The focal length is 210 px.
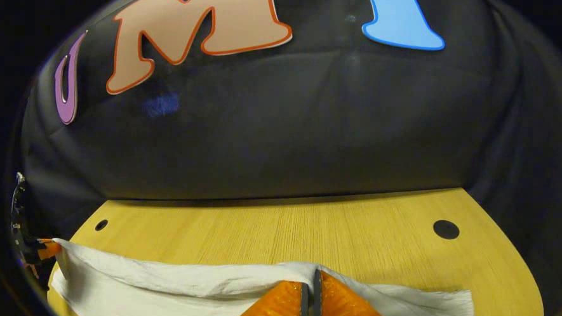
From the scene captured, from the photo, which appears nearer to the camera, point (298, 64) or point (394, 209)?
point (298, 64)

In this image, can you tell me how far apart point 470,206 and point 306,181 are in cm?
38.5

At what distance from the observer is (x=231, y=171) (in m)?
0.395

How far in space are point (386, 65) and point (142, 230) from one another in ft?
2.092

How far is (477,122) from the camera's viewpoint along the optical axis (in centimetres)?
28.5

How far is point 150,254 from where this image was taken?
0.308 meters

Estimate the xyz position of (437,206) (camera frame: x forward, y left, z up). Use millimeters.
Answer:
(329, -328, -105)

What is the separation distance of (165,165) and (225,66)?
0.259 meters

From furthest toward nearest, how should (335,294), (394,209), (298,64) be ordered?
(394,209)
(298,64)
(335,294)

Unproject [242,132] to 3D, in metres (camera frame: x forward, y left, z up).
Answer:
(0.356, 0.069, 0.051)

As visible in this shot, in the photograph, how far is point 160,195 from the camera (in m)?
0.448

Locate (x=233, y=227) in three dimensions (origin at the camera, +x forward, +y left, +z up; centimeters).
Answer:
(37.6, 9.8, -15.1)

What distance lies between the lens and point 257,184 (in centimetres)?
40.4

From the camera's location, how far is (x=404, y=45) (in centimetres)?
26.1

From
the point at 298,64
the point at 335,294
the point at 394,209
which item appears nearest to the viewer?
the point at 335,294

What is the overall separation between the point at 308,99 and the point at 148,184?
42.7 cm

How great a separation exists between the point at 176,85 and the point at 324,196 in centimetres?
39.7

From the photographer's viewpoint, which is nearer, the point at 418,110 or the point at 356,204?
the point at 418,110

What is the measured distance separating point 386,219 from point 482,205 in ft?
1.239

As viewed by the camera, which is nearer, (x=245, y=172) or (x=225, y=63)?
(x=225, y=63)

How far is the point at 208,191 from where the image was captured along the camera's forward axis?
42.7 cm

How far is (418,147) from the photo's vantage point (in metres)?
0.329

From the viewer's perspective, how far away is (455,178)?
0.351m
